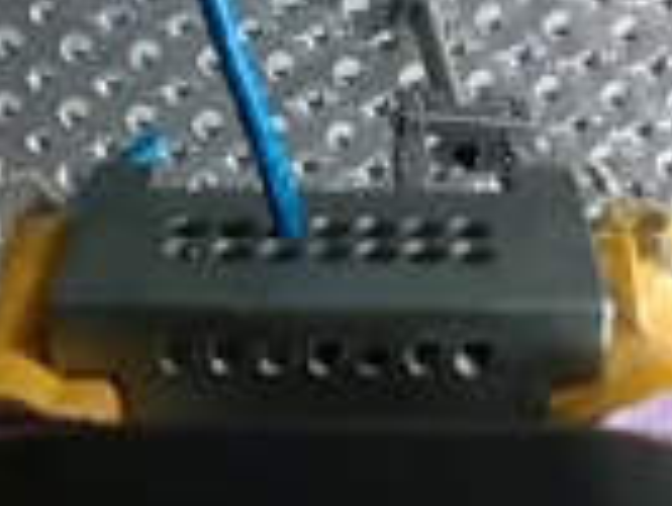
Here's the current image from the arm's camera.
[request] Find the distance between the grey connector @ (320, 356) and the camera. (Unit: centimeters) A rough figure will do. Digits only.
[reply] 12
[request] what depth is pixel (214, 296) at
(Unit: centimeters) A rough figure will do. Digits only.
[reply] 12
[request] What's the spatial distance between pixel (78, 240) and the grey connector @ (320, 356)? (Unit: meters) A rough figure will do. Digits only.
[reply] 0.02
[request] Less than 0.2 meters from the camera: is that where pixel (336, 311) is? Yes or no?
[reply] yes
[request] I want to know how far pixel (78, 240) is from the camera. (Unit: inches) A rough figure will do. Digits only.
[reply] 5
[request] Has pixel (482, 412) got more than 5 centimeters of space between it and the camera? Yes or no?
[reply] yes
